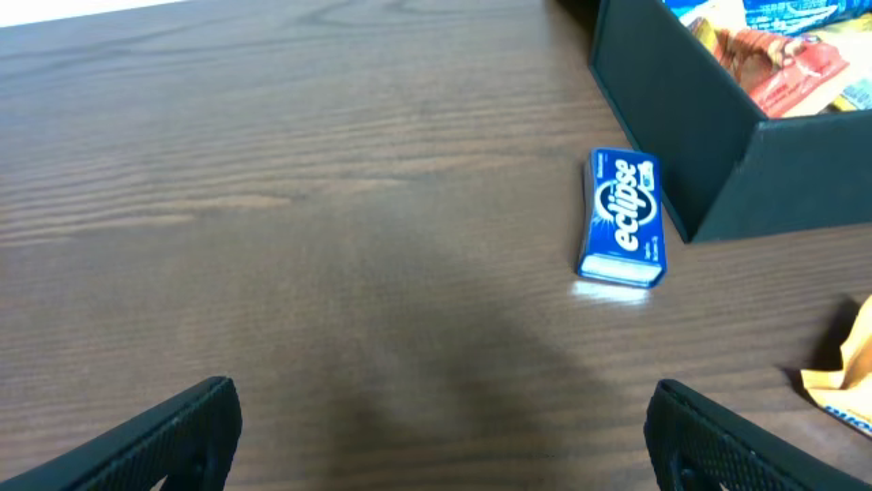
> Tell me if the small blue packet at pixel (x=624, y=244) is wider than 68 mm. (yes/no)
No
